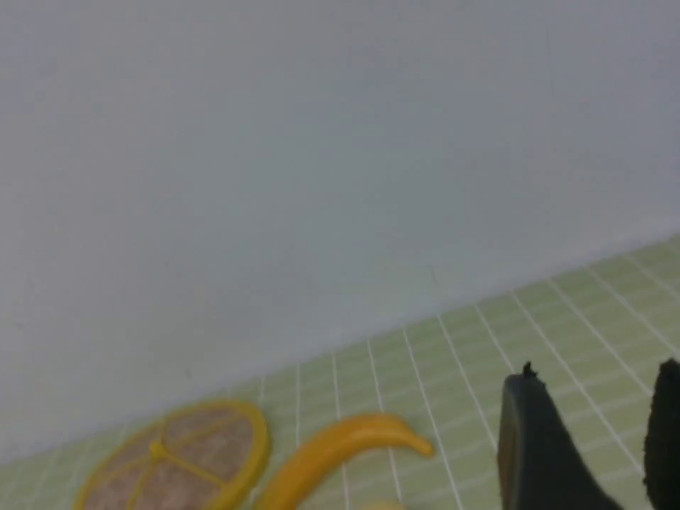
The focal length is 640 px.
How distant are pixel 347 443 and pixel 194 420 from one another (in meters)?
0.221

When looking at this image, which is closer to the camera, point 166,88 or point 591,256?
point 166,88

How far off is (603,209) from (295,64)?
403 mm

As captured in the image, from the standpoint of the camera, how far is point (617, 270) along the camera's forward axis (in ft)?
2.509

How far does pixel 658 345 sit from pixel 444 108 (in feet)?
1.064

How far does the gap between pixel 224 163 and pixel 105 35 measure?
0.559 feet

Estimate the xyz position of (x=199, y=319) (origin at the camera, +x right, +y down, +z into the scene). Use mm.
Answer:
(-177, 81, 807)

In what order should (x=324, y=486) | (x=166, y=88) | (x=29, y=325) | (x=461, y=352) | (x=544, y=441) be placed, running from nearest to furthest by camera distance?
(x=544, y=441) → (x=324, y=486) → (x=166, y=88) → (x=461, y=352) → (x=29, y=325)

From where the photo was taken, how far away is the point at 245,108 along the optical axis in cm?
68.8

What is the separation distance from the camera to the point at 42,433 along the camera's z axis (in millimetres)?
877

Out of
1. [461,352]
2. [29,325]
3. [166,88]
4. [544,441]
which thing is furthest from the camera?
[29,325]

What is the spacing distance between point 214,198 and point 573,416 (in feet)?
1.441

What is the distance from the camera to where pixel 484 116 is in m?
0.708

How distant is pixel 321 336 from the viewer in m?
0.834

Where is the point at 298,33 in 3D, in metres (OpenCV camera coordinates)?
(-0.042, -0.225, 0.658)

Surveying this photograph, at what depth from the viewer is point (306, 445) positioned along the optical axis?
2.060ft

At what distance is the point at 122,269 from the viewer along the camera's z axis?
765 mm

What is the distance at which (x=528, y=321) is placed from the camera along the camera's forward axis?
2.432 feet

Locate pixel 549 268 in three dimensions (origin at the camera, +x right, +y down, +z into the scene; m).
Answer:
(0.262, 0.016, 0.803)

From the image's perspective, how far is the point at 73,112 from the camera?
67.9 cm

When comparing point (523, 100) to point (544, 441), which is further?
point (523, 100)

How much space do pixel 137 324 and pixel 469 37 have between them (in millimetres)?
514
